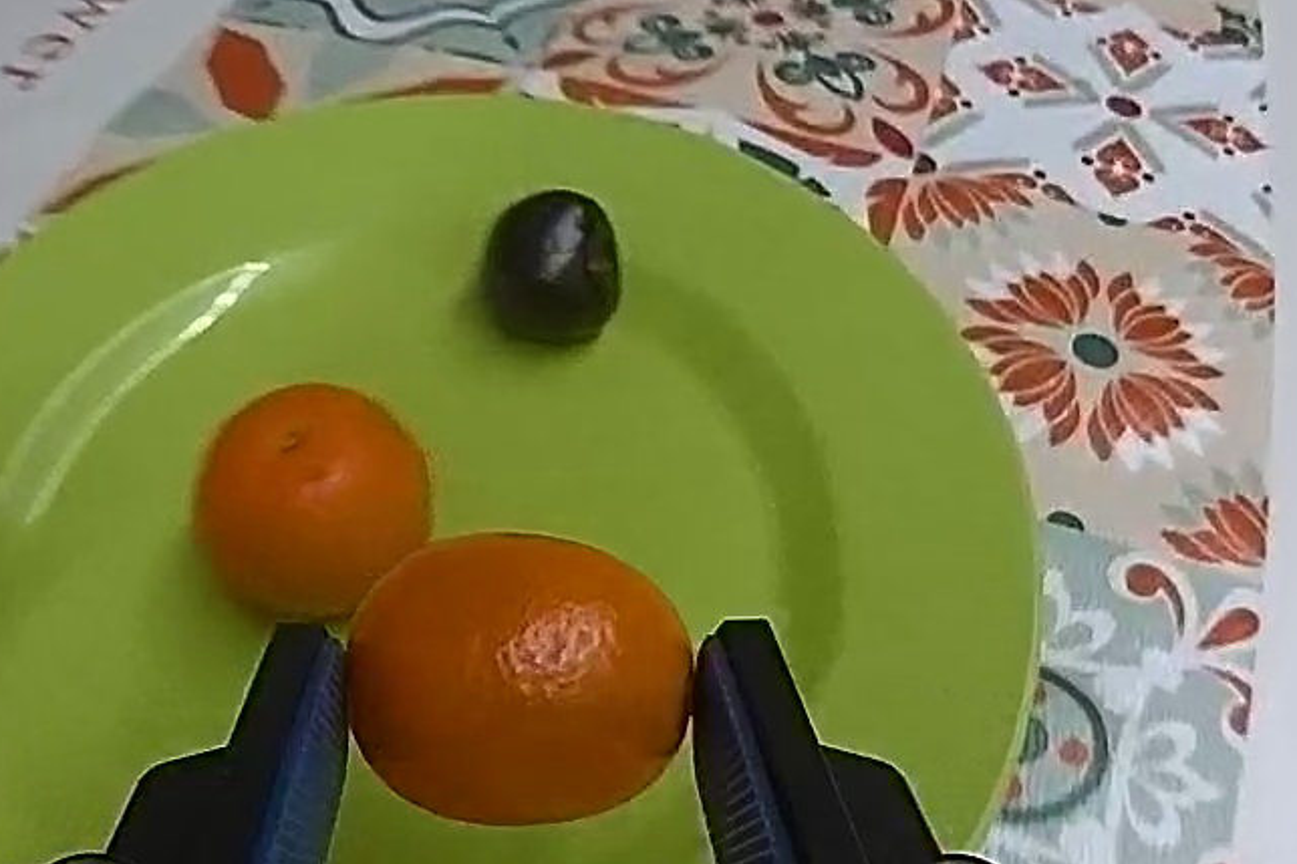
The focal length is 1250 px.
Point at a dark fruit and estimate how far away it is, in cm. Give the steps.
Position in the image: (552, 266)
Opposite edges: (549, 190), (549, 349)
Apparent size = 349 − 190 = 159 px
Real size ≈ 3.0 cm
Distance from the camera = focal length × real size ÷ apparent size = 1250 × 3.0 ÷ 159 = 23.6 cm
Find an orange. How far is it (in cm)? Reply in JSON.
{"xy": [520, 675], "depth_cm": 11.5}
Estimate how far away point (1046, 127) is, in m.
0.29
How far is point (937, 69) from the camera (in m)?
0.31
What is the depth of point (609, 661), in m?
0.12
